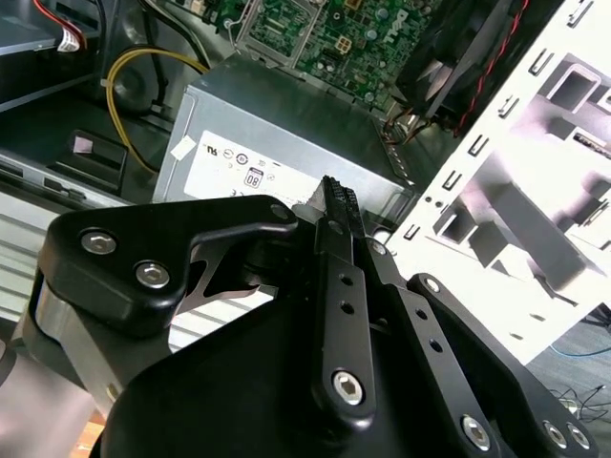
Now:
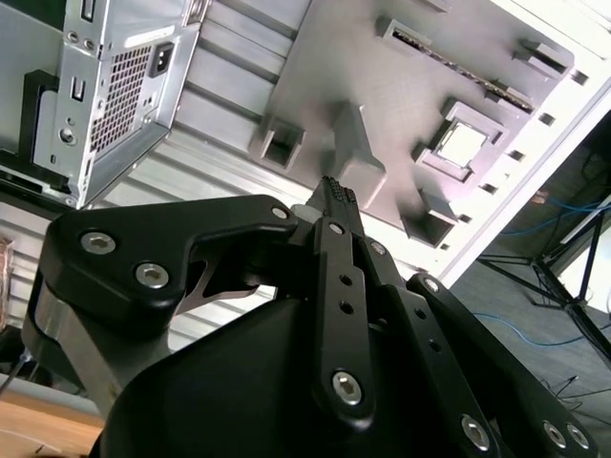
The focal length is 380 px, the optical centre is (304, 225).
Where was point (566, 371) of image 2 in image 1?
[593, 380]
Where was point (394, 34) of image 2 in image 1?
[572, 137]
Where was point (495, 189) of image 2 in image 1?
out of view
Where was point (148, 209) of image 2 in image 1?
on the gripper
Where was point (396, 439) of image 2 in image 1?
on the gripper
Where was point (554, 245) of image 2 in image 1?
hidden
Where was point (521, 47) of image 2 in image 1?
out of view
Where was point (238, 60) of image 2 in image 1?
hidden
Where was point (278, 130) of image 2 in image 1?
hidden
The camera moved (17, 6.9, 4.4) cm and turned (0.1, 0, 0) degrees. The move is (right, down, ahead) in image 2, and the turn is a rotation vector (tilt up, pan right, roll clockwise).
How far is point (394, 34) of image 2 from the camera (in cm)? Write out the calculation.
In image 1: (572, 137)
Lens distortion: small
Corrected for the turn = (572, 137) rotated by (-0.1, 0, 0) degrees = (572, 138)
Disparity in x = 572 - 394 = 178 px
Pixels from centre = 572 - 304 = 268 px
Depth = (focal length · move right - pixels from centre · move ahead) / disparity = (380 · 17 - 268 · 4.4) / 178 = (6460 - 1179.2) / 178 = 5280.8 / 178 = 29.7 cm
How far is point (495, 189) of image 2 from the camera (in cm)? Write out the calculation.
In image 1: out of view, so can't triangulate
Estimated depth ≈ 38.8 cm
